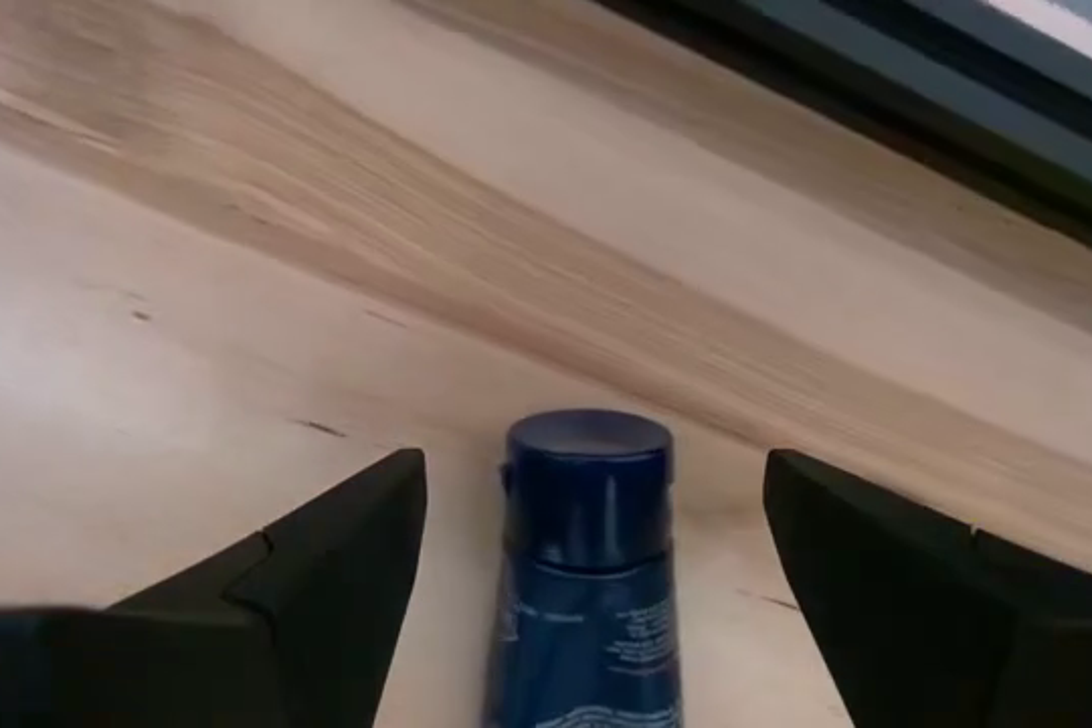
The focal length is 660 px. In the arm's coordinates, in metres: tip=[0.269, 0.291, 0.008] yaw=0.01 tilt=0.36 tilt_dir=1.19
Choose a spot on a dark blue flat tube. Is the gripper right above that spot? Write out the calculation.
Dark blue flat tube: pixel (587, 589)
Spot straight below the gripper: (601, 483)
Error right in the picture ≈ -0.004 m
Error up in the picture ≈ -0.015 m
Picture right, in the arm's axes = (cos(yaw), sin(yaw)) = (cos(0.01), sin(0.01)) = (1.000, 0.010)
Picture up, in the arm's axes = (-sin(yaw), cos(yaw)) = (-0.010, 1.000)
Move = error right × picture right + error up × picture up = -0.004 × (1.000, 0.010) + (-0.015) × (-0.010, 1.000) = (-0.004, -0.015) m
Target = tip + move = (0.269, 0.291) + (-0.004, -0.015) = (0.265, 0.276) m
Length of the move = √((-0.004)² + (-0.015)²) = 0.016 m
Lined up (within 0.02 m)? 0.016 < 0.02, so yes
